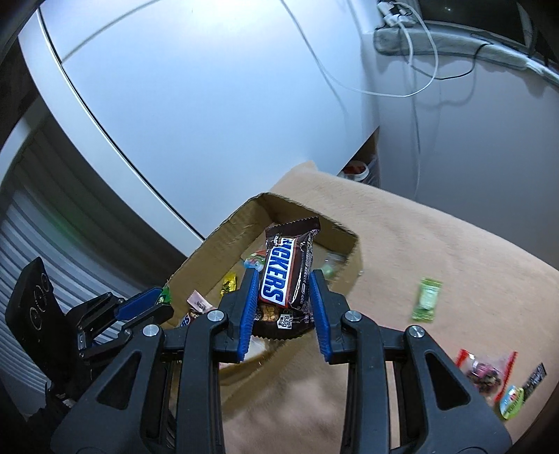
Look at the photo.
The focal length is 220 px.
<question>How much distance separates the camera from the point at (134, 161)?</question>
<answer>around 8.8 inches</answer>
<question>How much distance separates the camera from the point at (200, 135)?</question>
<answer>around 10.8 inches</answer>
<question>How much distance separates the camera from the point at (212, 65)?</question>
<answer>around 9.3 inches</answer>
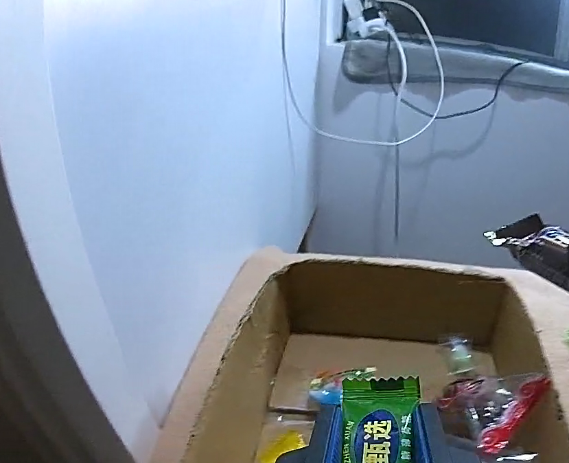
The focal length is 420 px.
<question>How much distance separates the camera from the point at (357, 424)?</question>
<answer>around 4.1 inches</answer>
<question>How much distance separates the camera from the point at (335, 100)?</question>
<answer>around 29.0 inches</answer>
<question>How much distance separates the camera from the point at (241, 450)?</question>
<answer>around 7.9 inches</answer>
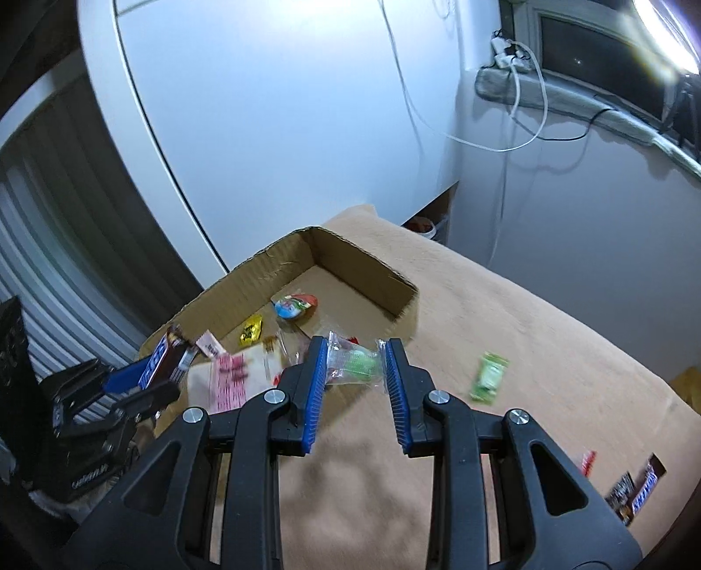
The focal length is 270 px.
<question>How much distance separates the camera from the point at (376, 108)?</question>
<answer>around 14.6 inches</answer>
<question>How much distance separates the camera from the point at (555, 311)?</question>
<answer>around 9.4 inches</answer>
<question>How much distance separates the camera from the point at (214, 371)?</question>
<answer>around 8.5 inches</answer>
